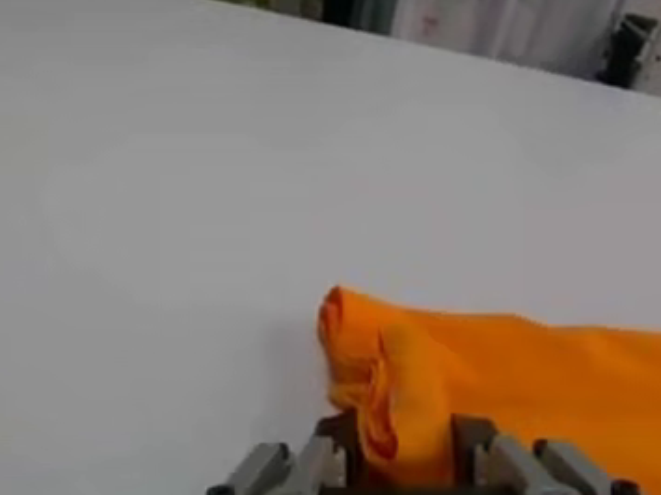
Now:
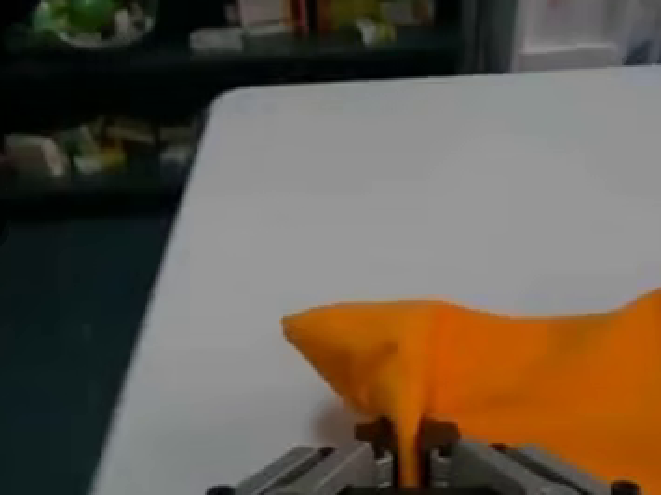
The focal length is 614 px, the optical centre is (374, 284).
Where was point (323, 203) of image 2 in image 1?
[28, 47]
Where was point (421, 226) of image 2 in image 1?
[114, 83]
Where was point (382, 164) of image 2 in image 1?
[114, 38]
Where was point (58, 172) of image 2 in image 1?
out of view
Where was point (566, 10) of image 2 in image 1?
[438, 41]
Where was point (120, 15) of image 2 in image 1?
out of view
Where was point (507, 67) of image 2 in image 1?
hidden
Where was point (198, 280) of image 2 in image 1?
out of view
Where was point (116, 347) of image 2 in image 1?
out of view
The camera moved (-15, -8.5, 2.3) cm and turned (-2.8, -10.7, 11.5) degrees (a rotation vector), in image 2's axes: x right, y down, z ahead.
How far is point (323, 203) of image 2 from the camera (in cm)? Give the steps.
Same point in image 1: (28, 47)
Lens distortion: small
With the camera's turn undone = (28, 47) rotated by (2.8, 10.7, -11.5) degrees = (122, 93)
Parallax in x = 122 - 323 = -201 px
Pixels from centre = 122 - 374 = -252 px
Depth = (focal length * move right - pixels from centre * move ahead) / parallax = (614 * (-15) - (-252) * 2.3) / (-201) = (-9210 - (-579.6)) / (-201) = -8630.4 / (-201) = 42.9 cm
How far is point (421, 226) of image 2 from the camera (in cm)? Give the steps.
Same point in image 1: (114, 83)
Lens distortion: small
With the camera's turn undone = (114, 83) rotated by (2.8, 10.7, -11.5) degrees = (202, 106)
Parallax in x = 202 - 421 = -219 px
Pixels from centre = 202 - 374 = -172 px
Depth = (focal length * move right - pixels from centre * move ahead) / parallax = (614 * (-15) - (-172) * 2.3) / (-219) = (-9210 - (-395.6)) / (-219) = -8814.4 / (-219) = 40.2 cm
